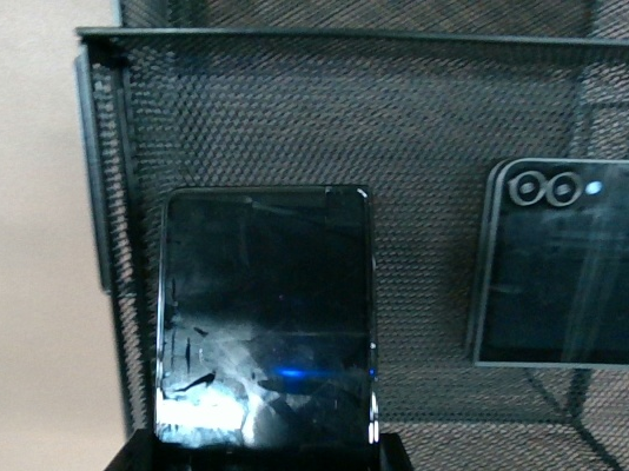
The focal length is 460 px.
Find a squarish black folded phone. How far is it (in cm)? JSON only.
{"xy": [575, 265], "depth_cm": 17.3}
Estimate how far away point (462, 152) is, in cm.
29.7
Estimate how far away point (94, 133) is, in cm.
15.2
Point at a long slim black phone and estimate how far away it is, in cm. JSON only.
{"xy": [266, 318], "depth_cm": 15.4}
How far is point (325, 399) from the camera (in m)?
0.15
